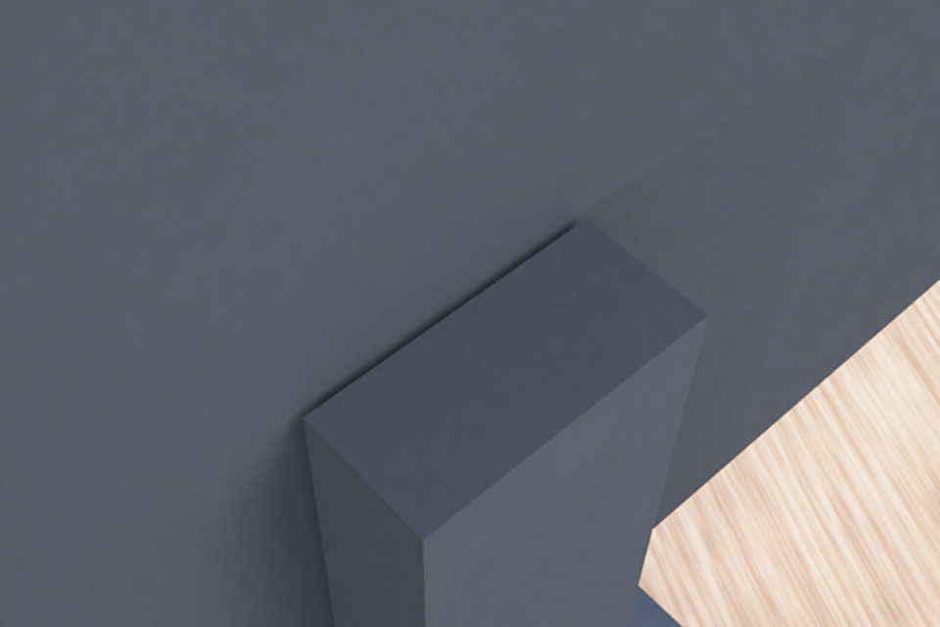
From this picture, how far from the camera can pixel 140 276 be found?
5.53 inches

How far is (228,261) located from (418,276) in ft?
0.12

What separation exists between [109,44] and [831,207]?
20.2cm

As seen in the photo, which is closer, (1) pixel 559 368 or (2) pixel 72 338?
(2) pixel 72 338

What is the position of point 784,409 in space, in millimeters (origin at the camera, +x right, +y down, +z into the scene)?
(87, 26, 365)

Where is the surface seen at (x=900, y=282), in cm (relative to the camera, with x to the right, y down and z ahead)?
(12.0, -0.9, 36.9)

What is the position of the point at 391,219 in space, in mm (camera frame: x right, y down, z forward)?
(-10, -12, 168)

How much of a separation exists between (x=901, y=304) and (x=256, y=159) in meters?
0.29

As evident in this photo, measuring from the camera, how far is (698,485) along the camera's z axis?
0.35m

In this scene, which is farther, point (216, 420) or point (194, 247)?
point (216, 420)

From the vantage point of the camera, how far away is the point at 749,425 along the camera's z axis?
1.149 ft

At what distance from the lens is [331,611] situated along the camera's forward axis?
0.759 feet

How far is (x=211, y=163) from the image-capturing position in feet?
0.45

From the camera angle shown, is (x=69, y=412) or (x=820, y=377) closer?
(x=69, y=412)

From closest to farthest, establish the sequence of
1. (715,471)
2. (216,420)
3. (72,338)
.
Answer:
(72,338) < (216,420) < (715,471)

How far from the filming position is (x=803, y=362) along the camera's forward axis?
0.35 m

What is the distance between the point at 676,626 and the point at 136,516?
31.5 centimetres

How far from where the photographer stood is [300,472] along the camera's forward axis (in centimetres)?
19.2

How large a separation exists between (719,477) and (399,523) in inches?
13.57

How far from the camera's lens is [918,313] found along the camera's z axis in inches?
21.65

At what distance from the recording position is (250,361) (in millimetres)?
165

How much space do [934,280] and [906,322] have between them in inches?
6.17

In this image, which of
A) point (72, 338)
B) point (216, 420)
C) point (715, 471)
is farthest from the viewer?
point (715, 471)
